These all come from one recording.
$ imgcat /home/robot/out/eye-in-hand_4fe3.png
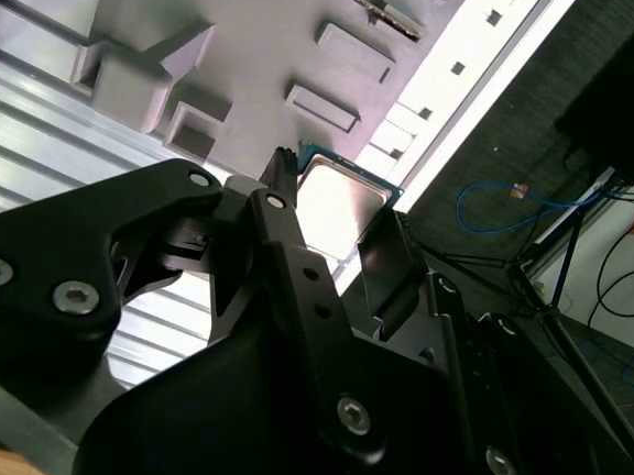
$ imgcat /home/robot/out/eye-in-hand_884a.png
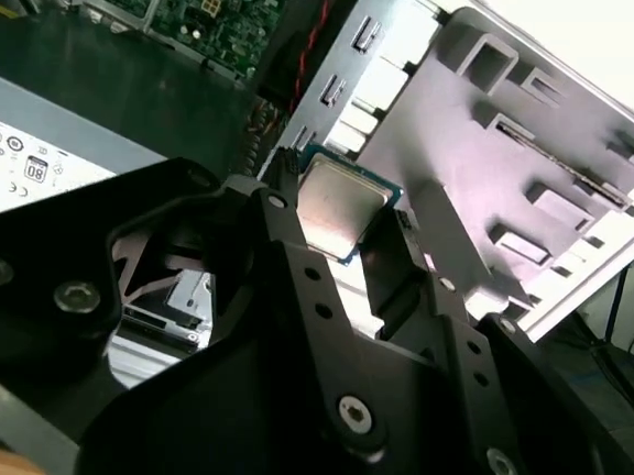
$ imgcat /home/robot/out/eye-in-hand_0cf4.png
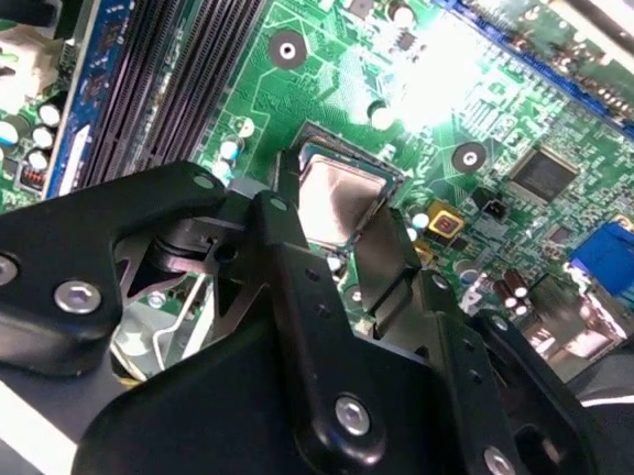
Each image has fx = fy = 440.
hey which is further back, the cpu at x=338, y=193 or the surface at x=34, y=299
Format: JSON {"estimate": "cpu at x=338, y=193"}
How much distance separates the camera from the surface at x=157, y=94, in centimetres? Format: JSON {"estimate_cm": 14.0}
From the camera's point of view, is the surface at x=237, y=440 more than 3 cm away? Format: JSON {"estimate": true}
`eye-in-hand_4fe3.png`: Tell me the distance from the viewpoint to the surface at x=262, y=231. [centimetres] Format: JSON {"estimate_cm": 10.1}
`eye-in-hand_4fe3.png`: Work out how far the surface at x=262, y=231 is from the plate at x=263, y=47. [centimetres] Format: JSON {"estimate_cm": 24.8}
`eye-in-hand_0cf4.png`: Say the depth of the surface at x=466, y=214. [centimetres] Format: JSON {"estimate_cm": 17.3}
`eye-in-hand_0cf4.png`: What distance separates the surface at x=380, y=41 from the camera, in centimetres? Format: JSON {"estimate_cm": 13.6}
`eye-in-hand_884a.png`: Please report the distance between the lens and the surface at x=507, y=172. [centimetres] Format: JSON {"estimate_cm": 36.0}
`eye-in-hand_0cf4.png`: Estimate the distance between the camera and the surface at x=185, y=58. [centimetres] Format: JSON {"estimate_cm": 13.4}
